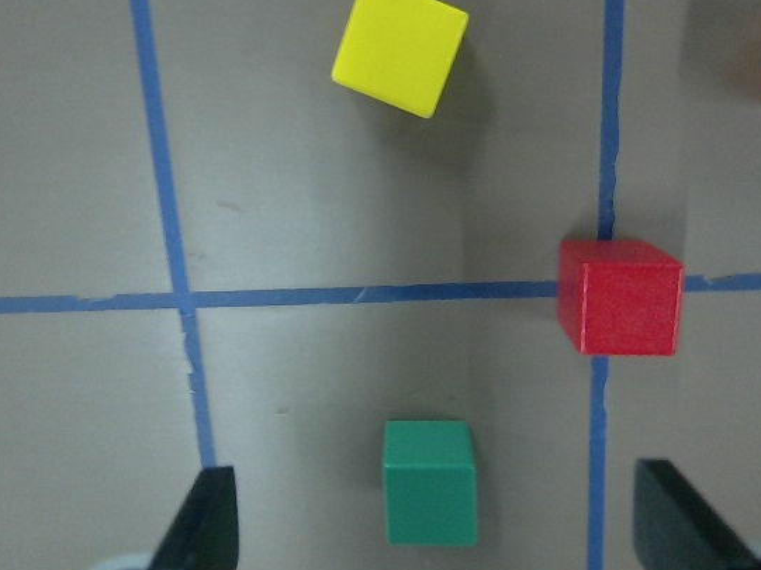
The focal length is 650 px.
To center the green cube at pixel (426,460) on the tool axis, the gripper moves 0.5 in right and 3.1 in down.
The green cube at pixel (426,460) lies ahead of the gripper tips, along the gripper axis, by 7.2 in.
